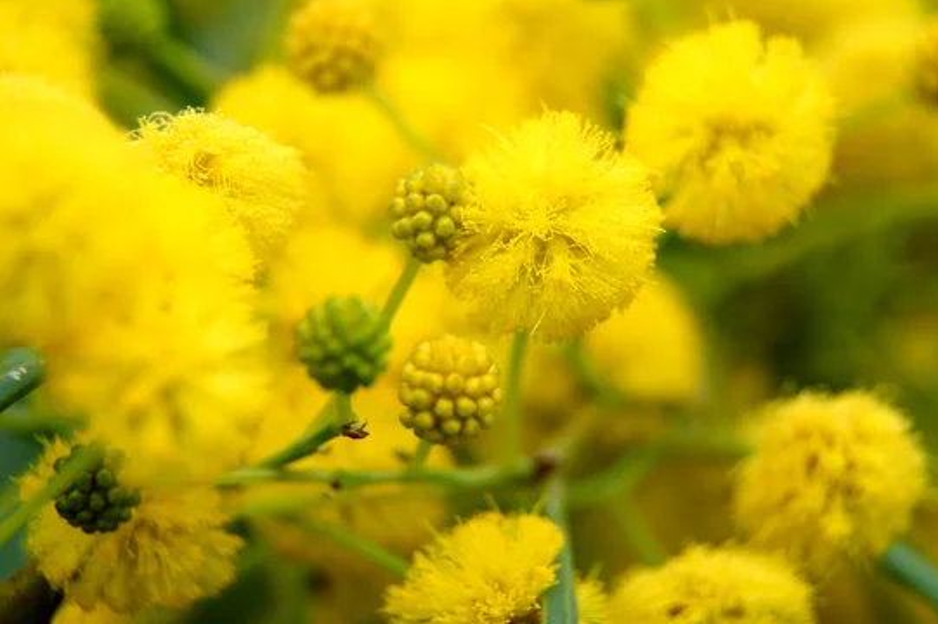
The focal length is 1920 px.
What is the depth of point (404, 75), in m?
0.142
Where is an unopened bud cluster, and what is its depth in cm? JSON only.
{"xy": [449, 389], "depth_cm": 10.2}
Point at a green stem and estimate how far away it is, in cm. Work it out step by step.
Position in the image: (384, 477)
Opposite edges: (217, 481), (533, 474)
Span in pixels = √((533 - 217)² + (481 - 474)²) = 316 px
True span ≈ 1.8 cm
Distance = focal length × true span / span in pixels = 1920 × 1.8 / 316 = 10.9 cm
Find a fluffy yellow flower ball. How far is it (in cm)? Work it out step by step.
Position in the image: (553, 229)
Opposite edges: (517, 330), (590, 123)
Span in pixels = √((590 - 517)² + (330 - 123)²) = 219 px
True span ≈ 1.2 cm
Distance = focal length × true span / span in pixels = 1920 × 1.2 / 219 = 10.5 cm
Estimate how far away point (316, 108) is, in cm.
13.5
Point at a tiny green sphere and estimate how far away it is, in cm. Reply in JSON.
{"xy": [344, 344], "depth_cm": 9.9}
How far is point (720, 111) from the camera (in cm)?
10.9
